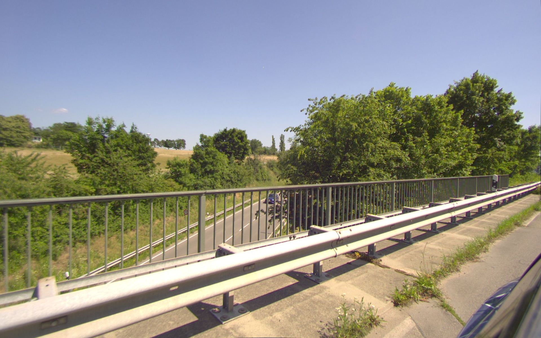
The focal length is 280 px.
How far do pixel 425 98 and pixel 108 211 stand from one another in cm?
2660

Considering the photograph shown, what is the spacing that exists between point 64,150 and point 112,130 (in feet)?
15.8

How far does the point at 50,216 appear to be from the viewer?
2142 cm

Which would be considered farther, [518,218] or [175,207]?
[175,207]

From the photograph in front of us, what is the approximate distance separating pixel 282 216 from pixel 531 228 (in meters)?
10.5

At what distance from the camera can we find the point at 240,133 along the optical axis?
61178 mm

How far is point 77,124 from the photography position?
26444 mm

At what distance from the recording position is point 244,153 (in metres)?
61.1

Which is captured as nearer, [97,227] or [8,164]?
[8,164]

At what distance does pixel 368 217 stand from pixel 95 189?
23.3 metres

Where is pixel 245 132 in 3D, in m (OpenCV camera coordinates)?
(-4.85, -7.49, 64.80)

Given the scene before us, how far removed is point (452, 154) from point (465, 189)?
4.25 meters

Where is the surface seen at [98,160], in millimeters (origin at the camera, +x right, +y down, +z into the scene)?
(-16624, -523, 27637)

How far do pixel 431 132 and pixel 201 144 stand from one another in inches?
1574

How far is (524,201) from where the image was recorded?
38.9 ft

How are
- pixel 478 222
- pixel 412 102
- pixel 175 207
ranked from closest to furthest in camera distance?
pixel 478 222 → pixel 412 102 → pixel 175 207

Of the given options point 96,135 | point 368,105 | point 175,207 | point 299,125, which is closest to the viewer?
point 368,105

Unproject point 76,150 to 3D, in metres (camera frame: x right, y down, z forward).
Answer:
(-18.16, -1.44, 26.74)

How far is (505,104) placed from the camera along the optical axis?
816 inches

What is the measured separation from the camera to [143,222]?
2967 centimetres

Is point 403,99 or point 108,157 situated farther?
point 108,157

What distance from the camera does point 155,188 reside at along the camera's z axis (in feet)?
107

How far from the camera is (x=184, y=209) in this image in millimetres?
38039
